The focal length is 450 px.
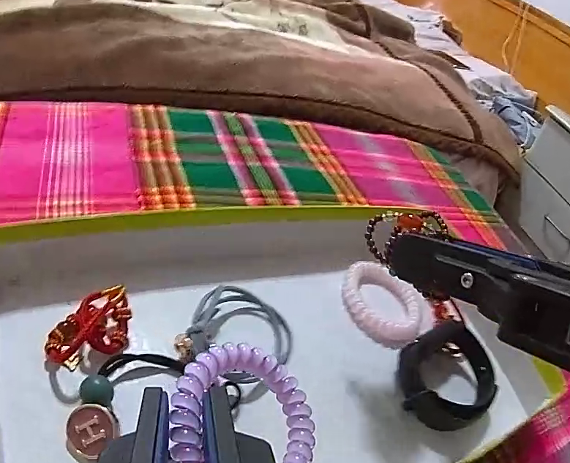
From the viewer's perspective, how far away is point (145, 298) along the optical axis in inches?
7.93

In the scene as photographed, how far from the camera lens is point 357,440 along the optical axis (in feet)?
0.599

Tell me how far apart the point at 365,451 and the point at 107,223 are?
0.155m

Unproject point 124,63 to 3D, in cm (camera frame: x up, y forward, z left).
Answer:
(25.5, 60.4, 22.4)

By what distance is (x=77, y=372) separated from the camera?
6.29 inches

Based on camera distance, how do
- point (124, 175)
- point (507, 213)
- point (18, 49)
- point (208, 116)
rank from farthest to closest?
point (507, 213) > point (18, 49) > point (208, 116) > point (124, 175)

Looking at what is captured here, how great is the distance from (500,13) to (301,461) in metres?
1.851

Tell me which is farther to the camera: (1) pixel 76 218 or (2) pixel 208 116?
(2) pixel 208 116

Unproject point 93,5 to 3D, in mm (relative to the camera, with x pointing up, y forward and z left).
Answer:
(422, 688, 319)

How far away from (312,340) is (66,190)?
0.548ft

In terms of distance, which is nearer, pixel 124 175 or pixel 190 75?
pixel 124 175

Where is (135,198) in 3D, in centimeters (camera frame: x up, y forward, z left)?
(2.1, 26.0, 8.9)

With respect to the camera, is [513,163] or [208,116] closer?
[208,116]

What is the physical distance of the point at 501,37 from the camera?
147.4 centimetres

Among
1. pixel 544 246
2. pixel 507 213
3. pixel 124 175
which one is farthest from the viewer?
pixel 507 213

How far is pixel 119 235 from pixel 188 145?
143mm

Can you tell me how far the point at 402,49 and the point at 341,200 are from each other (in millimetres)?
1120

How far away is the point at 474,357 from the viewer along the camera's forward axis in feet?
0.768

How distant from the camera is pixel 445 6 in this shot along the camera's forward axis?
1.714 meters

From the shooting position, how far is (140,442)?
83 millimetres

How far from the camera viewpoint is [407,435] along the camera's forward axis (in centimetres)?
19.3

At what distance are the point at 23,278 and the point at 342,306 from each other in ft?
0.542

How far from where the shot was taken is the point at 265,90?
70.4 cm
